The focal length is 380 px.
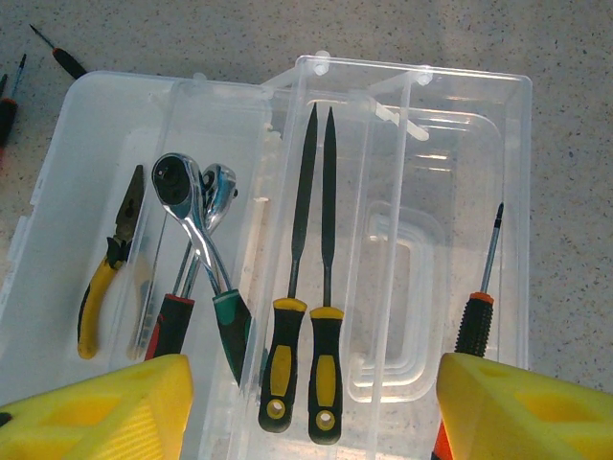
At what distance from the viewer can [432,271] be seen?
0.988 feet

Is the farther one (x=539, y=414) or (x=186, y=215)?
(x=186, y=215)

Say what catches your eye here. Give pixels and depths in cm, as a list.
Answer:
- orange-collared screwdriver (476, 321): 17.9 cm

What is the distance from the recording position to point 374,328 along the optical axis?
0.294 meters

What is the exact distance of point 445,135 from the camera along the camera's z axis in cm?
32.9

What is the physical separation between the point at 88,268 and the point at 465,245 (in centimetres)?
31.4

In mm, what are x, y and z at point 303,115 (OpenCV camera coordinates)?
(-3, -69, 218)

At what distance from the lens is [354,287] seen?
30.2 centimetres

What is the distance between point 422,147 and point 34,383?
35.9cm

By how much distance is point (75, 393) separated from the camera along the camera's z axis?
7.1 cm

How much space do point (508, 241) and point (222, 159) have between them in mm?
233

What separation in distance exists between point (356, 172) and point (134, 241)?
196 millimetres

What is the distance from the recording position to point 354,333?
29.4 cm

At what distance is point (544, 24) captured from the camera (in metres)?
0.351

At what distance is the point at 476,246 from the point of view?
1.001ft

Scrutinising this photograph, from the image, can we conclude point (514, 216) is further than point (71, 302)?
No

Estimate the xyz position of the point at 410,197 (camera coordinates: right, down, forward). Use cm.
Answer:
(8.7, -3.0, 31.7)

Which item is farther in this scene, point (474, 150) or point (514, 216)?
point (474, 150)
